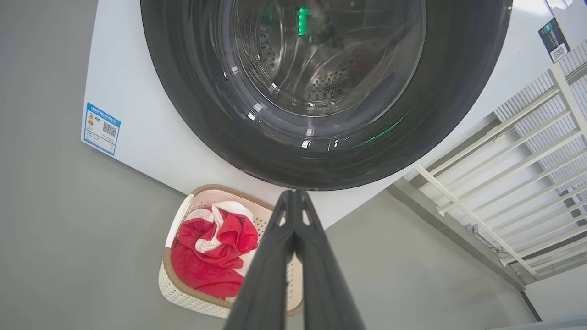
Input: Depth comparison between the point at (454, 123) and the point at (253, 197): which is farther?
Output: point at (253, 197)
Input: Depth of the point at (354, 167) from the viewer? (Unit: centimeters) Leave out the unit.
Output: 41.3
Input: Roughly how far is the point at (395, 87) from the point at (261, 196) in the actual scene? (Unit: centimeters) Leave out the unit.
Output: 36.0
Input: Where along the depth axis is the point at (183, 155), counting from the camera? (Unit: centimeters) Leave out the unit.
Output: 51.2
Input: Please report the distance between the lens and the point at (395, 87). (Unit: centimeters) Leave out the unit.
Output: 36.3
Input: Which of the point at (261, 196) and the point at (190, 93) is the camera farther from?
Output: point at (261, 196)
